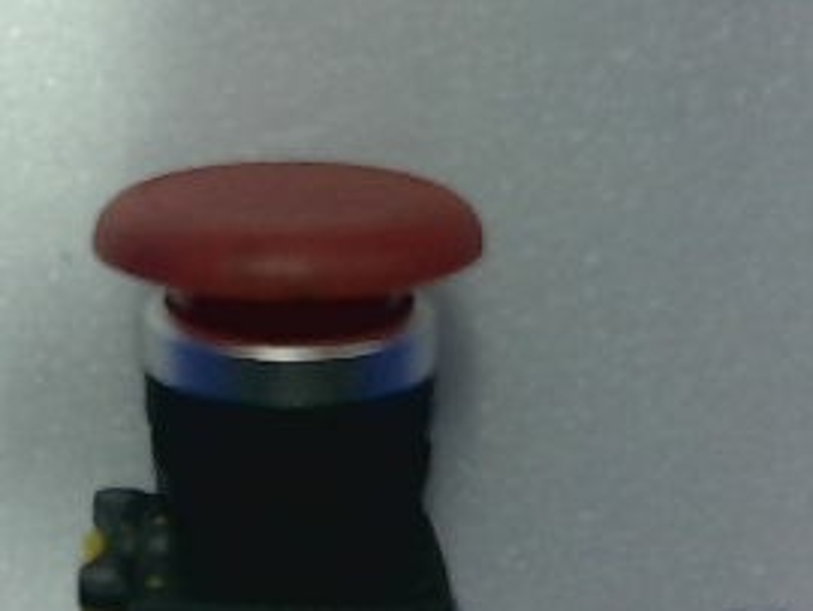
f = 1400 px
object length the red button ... 0.04 m
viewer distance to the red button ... 0.13 m
